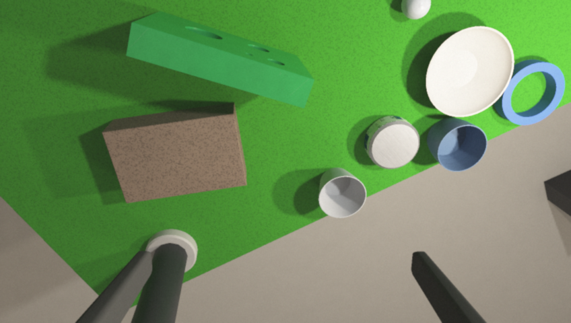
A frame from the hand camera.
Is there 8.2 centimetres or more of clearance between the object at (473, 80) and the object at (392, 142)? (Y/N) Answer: N
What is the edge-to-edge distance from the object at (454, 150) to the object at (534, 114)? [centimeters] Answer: 5.2
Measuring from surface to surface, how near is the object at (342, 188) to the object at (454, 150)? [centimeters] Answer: 12.6
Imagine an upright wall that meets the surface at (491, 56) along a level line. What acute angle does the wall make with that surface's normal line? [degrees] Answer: 37
